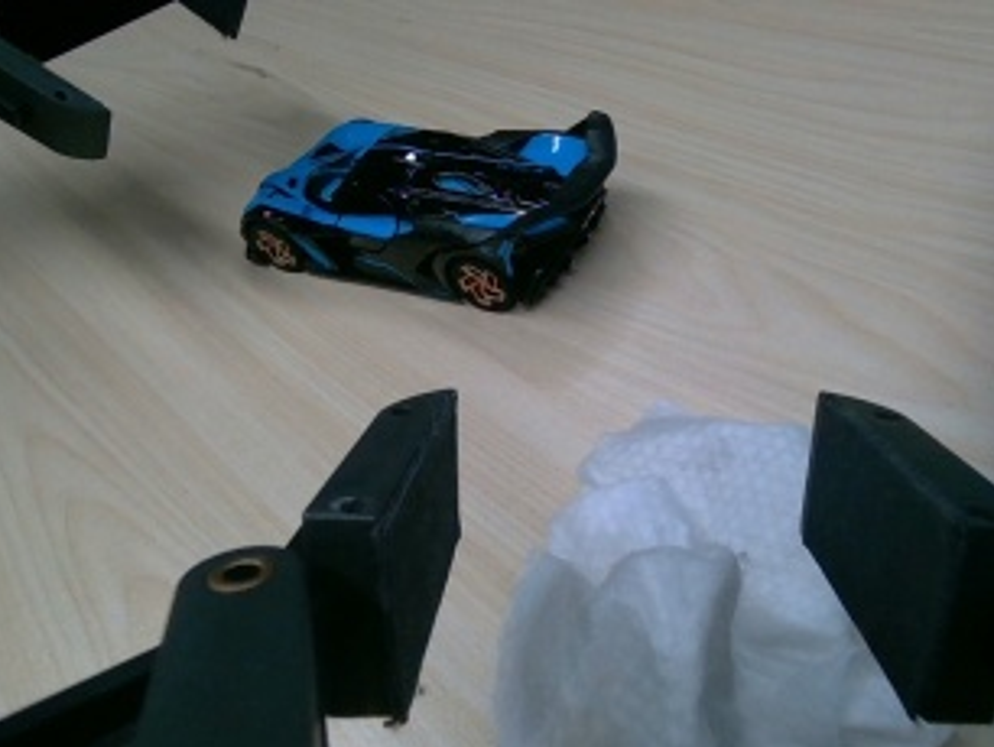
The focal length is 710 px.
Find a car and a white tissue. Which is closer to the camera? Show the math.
Car: at (433, 212), depth ≈ 22.7 cm
White tissue: at (687, 667), depth ≈ 9.4 cm
Compare the depths: 9.4 < 22.7
Answer: white tissue
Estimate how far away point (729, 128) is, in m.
0.275
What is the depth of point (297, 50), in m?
0.413
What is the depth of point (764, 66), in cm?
30.2
